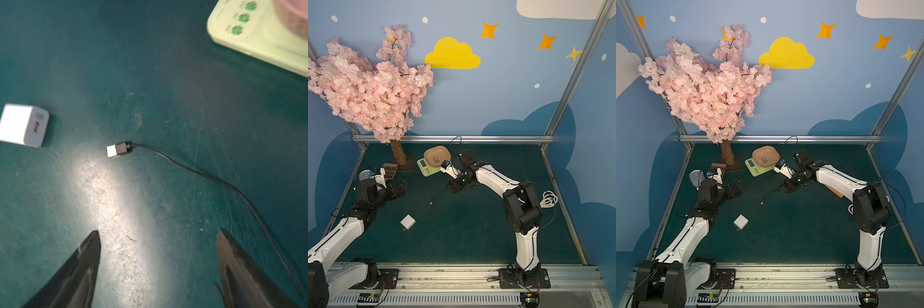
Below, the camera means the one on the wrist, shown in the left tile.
Point [134, 169] sits 20.8 centimeters from the camera.
The white cube charger at [21, 125] sits 22.5 centimeters from the camera.
Point [66, 48] sits 26.5 centimeters from the camera.
Point [34, 122] sits 23.2 centimeters from the camera.
Point [250, 42] sits 17.6 centimeters from the camera.
